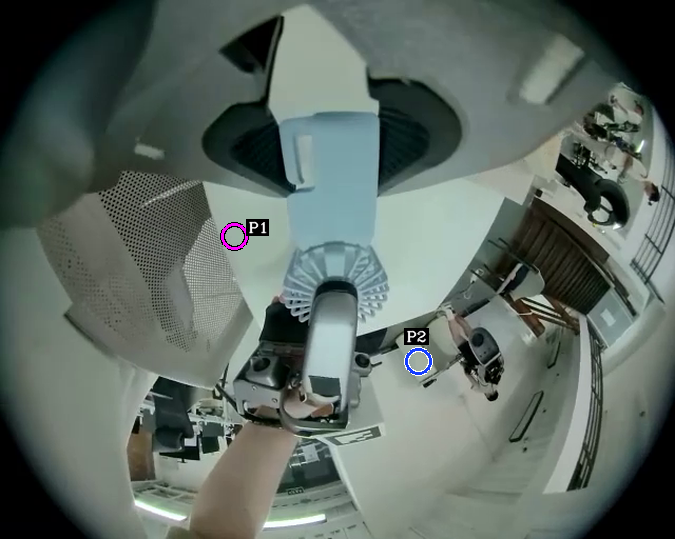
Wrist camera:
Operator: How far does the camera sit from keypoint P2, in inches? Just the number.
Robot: 72.3
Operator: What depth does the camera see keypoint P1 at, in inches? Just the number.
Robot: 6.7
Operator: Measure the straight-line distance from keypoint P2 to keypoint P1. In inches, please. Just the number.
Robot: 95.1
